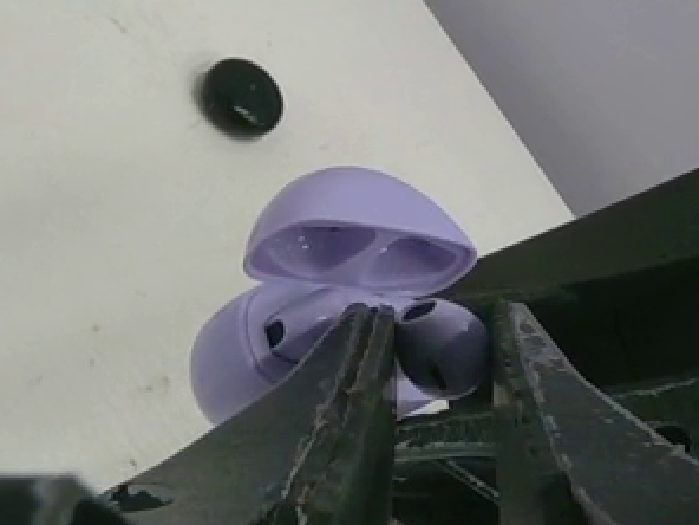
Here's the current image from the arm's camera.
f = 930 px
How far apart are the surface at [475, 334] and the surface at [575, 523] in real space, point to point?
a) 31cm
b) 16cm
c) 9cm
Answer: c) 9cm
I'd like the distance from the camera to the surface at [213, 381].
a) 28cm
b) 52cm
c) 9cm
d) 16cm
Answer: d) 16cm
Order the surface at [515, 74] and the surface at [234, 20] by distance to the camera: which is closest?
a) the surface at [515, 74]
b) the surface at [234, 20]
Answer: b) the surface at [234, 20]
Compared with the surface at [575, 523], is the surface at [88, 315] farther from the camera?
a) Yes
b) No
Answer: a) Yes
